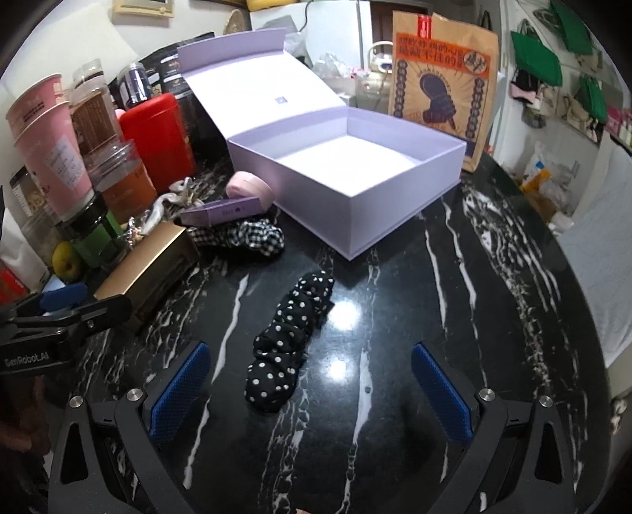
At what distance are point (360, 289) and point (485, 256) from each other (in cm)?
13.0

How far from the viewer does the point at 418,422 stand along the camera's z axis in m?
0.111

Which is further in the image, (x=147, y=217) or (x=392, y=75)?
(x=392, y=75)

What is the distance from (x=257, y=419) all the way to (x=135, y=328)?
130 millimetres

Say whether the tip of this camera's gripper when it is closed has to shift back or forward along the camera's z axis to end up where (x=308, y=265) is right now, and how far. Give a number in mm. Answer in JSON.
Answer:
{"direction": "forward", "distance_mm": 69}

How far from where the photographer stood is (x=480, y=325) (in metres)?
0.144

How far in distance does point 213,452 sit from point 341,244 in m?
0.178

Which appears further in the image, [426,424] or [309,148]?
[309,148]

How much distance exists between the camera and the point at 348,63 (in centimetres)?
74.0

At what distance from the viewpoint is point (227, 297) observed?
184 millimetres

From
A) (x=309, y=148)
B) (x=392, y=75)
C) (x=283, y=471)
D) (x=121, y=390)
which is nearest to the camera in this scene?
(x=283, y=471)

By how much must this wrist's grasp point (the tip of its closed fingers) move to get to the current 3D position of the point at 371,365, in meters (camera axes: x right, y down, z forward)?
(0.036, 0.023, 0.010)

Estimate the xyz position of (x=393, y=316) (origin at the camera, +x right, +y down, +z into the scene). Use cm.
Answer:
(5.7, 3.3, 16.0)

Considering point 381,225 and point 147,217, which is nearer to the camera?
point 381,225

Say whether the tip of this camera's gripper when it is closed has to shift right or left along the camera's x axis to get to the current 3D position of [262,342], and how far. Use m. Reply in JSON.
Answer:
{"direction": "left", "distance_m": 0.028}

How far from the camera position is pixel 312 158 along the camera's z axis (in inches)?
12.89

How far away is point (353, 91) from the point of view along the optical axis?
373 mm

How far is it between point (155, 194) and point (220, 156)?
6.07 inches

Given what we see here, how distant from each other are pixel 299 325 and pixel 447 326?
104 millimetres

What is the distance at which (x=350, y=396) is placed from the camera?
0.421ft

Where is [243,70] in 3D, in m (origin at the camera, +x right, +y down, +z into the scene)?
(-0.121, -0.355, 0.312)

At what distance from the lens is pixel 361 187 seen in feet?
0.868

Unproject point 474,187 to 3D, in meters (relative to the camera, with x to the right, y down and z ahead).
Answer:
(0.224, -0.113, 0.264)

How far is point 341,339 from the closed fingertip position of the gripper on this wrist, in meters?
0.032

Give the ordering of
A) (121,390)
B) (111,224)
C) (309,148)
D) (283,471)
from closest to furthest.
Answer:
1. (283,471)
2. (121,390)
3. (111,224)
4. (309,148)

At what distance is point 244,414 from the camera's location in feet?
0.410

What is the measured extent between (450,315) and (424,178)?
0.133 metres
